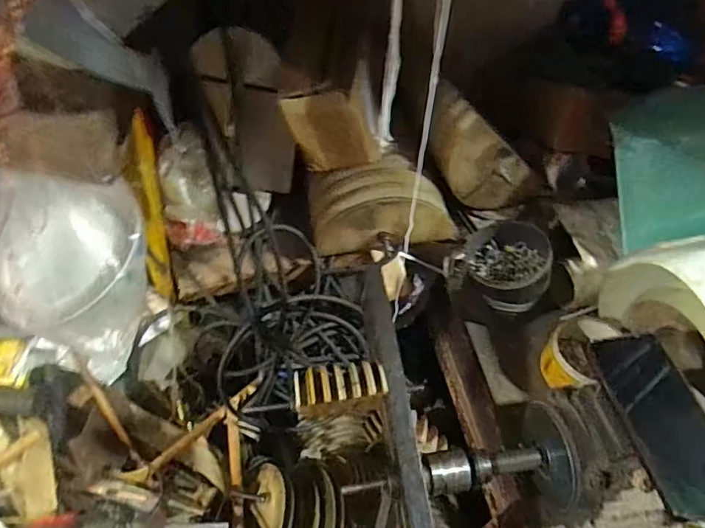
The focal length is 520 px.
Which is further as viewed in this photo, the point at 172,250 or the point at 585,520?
the point at 172,250

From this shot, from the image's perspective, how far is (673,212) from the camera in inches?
28.64

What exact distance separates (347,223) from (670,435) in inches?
23.76

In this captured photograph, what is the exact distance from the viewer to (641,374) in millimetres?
841

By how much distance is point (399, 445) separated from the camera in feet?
1.648

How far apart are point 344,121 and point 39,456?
0.575m

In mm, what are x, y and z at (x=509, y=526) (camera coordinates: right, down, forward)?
(212, 355, 704)

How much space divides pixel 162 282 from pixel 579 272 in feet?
1.935

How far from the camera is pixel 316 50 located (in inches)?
26.92

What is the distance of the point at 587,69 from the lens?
72.8cm

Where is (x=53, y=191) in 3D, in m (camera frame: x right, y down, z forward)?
(-0.234, -0.057, 0.415)

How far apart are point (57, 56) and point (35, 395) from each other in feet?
1.740

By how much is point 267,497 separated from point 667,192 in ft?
2.341

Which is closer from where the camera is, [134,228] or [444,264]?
[134,228]

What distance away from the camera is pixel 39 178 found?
409 mm

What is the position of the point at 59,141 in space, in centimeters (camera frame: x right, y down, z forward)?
(-21.8, -9.1, 39.4)

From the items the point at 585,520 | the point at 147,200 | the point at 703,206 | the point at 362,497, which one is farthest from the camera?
the point at 362,497

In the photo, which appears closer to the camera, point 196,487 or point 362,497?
point 196,487

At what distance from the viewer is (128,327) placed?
1.719ft

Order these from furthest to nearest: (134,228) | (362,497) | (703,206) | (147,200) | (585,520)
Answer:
(362,497)
(703,206)
(147,200)
(585,520)
(134,228)

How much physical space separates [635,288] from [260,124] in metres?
0.542

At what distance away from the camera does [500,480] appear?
2.420 feet

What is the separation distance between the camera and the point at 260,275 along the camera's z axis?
0.741 metres
